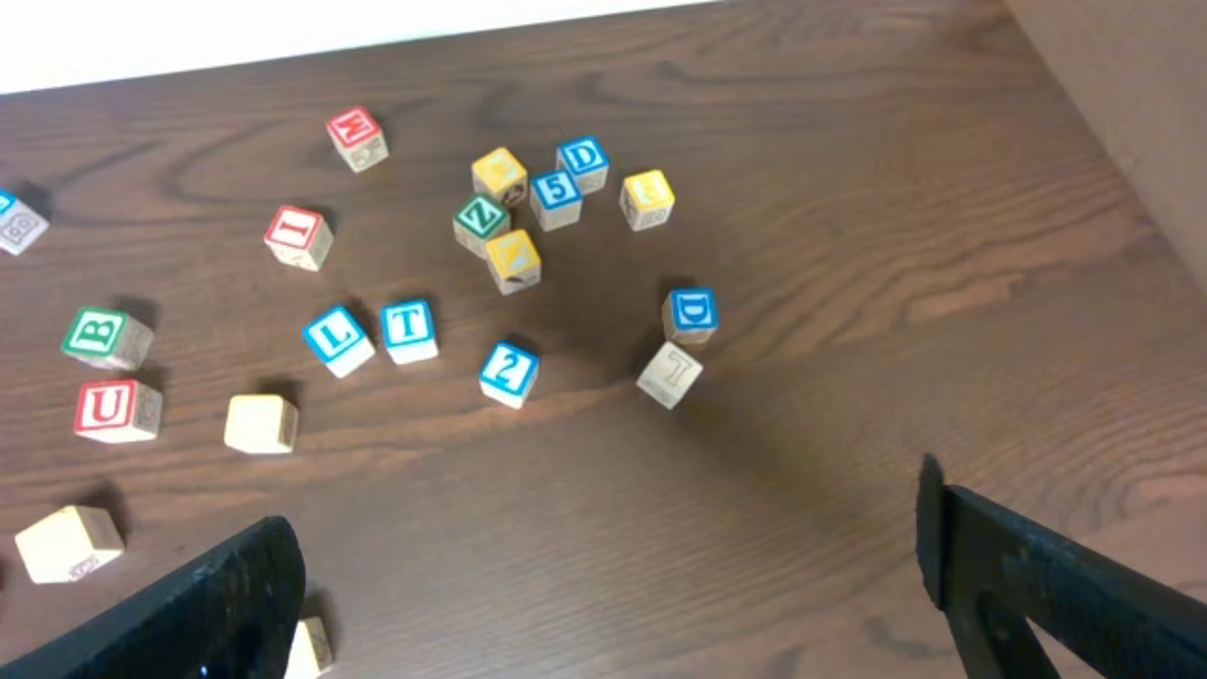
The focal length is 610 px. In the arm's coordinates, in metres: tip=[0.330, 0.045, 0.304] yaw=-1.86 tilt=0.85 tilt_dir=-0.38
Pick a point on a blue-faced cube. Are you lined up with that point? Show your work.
Blue-faced cube: pixel (336, 338)
Going straight down, the gripper lands at: (545, 595)
Gap right in the picture ≈ -0.141 m
Gap up in the picture ≈ 0.148 m
Picture right, in the arm's axes = (cos(yaw), sin(yaw)) = (cos(-1.86), sin(-1.86)) = (-0.285, -0.958)
Picture up, in the arm's axes = (-sin(yaw), cos(yaw)) = (0.958, -0.285)
Move = gap right × picture right + gap up × picture up = -0.141 × (-0.285, -0.958) + 0.148 × (0.958, -0.285) = (0.182, 0.093) m
New position = tip + move = (0.330, 0.045) + (0.182, 0.093) = (0.512, 0.138) m
Length of the move = √(0.182² + 0.093²) = 0.204 m
Lined up (within 0.02 m)? 0.204 ≥ 0.02, so no
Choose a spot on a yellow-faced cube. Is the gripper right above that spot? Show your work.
Yellow-faced cube: pixel (647, 197)
Going straight down, the gripper lands at: (545, 595)
Gap right in the picture ≈ 0.062 m
Gap up in the picture ≈ 0.272 m
Picture right, in the arm's axes = (cos(yaw), sin(yaw)) = (cos(-1.86), sin(-1.86)) = (-0.285, -0.958)
Picture up, in the arm's axes = (-sin(yaw), cos(yaw)) = (0.958, -0.285)
Move = gap right × picture right + gap up × picture up = 0.062 × (-0.285, -0.958) + 0.272 × (0.958, -0.285) = (0.243, -0.137) m
New position = tip + move = (0.330, 0.045) + (0.243, -0.137) = (0.573, -0.092) m
Length of the move = √(0.243² + (-0.137)²) = 0.279 m
Lined up (within 0.02 m)? 0.279 ≥ 0.02, so no
